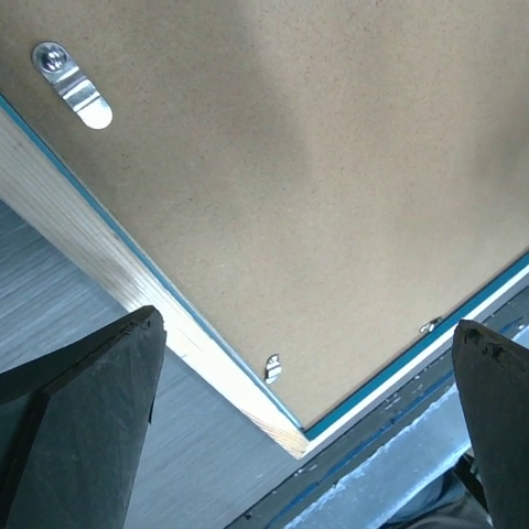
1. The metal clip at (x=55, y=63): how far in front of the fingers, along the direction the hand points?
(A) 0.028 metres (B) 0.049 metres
(A)
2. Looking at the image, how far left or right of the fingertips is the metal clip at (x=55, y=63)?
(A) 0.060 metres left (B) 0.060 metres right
(A)
